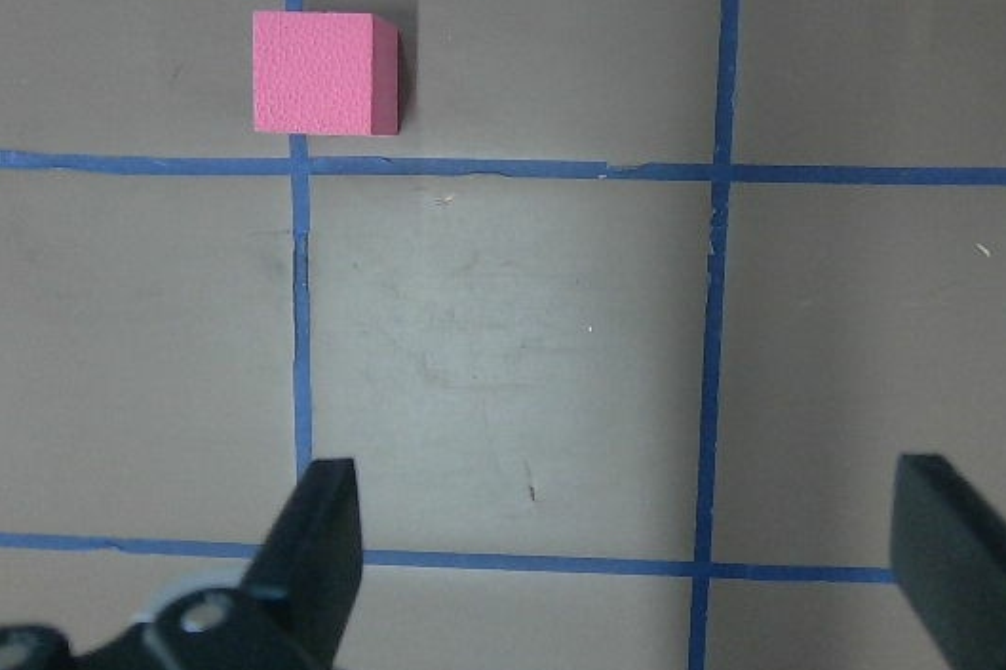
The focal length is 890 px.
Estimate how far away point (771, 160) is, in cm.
49.5
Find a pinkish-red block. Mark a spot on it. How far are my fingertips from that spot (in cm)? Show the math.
Where the fingertips would meet: pixel (625, 470), depth ~ 15.9 cm
Pinkish-red block: pixel (324, 65), depth ~ 44.0 cm
Ahead = object depth - fingertip depth = 44.0 - 15.9 = 28.1 cm
Right of the fingertips ~ -12.9 cm
Down from the fingertips ~ -13.2 cm
Total distance = sqrt(ahead**2 + right**2 + down**2) = sqrt(28.1**2 + (-12.9)**2 + (-13.2)**2) = 33.6 cm
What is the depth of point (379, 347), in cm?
52.2
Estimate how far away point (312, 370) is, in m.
0.526
